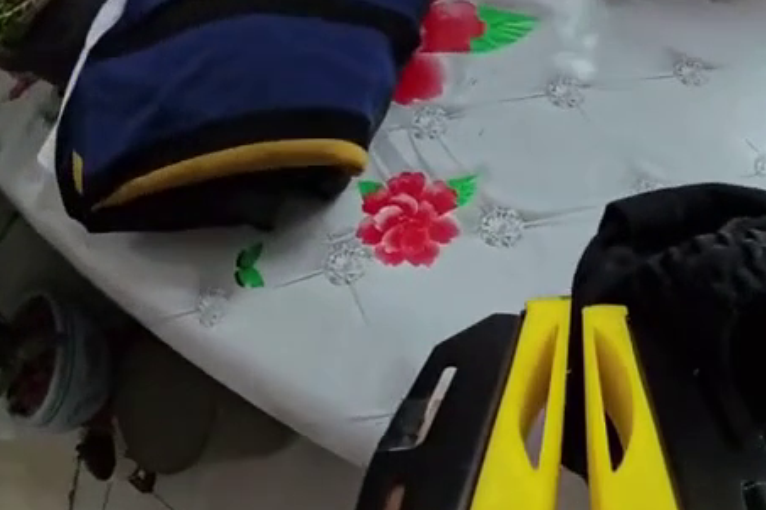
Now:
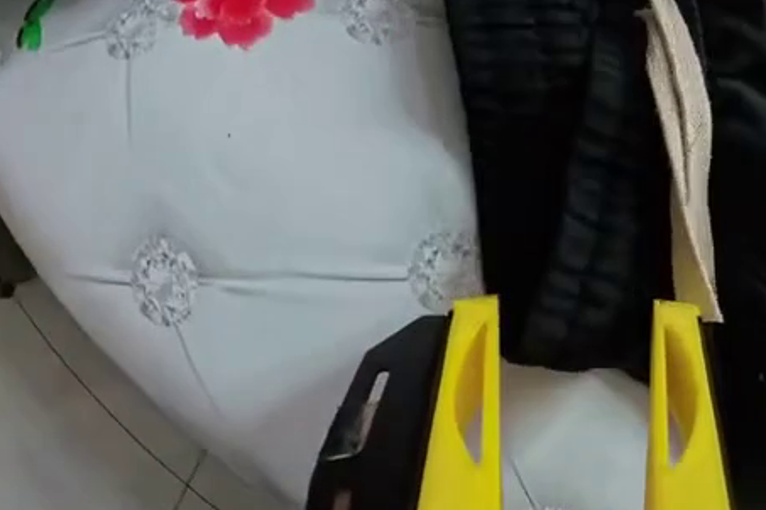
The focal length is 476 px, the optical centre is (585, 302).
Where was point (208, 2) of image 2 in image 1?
[390, 241]
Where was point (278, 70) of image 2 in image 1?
[455, 275]
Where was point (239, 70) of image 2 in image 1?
[430, 279]
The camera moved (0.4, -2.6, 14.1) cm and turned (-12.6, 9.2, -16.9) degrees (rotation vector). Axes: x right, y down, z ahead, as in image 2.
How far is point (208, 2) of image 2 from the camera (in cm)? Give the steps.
Same point in image 1: (390, 241)
Lens distortion: too large to triangulate
Estimated depth ≈ 14.9 cm
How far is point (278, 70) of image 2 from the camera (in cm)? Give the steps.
Same point in image 1: (455, 275)
Lens distortion: too large to triangulate
Estimated depth ≈ 16.2 cm
